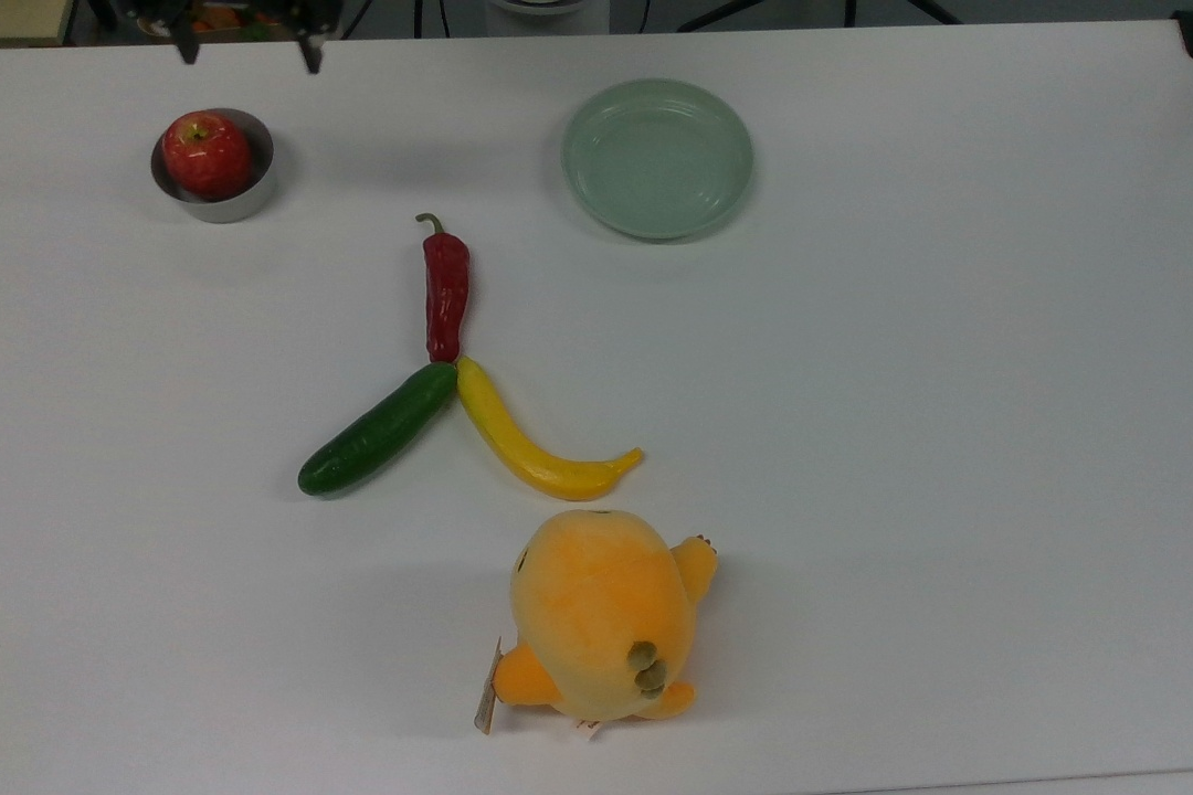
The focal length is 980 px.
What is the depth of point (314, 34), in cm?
69.6
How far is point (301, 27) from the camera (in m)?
0.683
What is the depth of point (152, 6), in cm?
68.3
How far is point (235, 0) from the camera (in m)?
0.668
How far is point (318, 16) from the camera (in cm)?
67.2
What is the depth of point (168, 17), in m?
0.684
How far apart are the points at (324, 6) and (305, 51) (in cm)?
5.2
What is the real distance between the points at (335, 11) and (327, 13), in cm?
1.6
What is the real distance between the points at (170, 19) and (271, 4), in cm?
8.2
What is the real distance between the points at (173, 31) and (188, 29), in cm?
1.8
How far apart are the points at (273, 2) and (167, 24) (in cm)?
8.9
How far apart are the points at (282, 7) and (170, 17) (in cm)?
8.4
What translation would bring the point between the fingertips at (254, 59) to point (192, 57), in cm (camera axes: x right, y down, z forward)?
-4.3, 0.2, -0.7
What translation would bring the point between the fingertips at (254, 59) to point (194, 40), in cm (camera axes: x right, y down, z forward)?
-4.2, -1.2, -0.5
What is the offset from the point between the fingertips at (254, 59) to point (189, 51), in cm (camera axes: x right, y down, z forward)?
-4.2, -0.1, -1.3
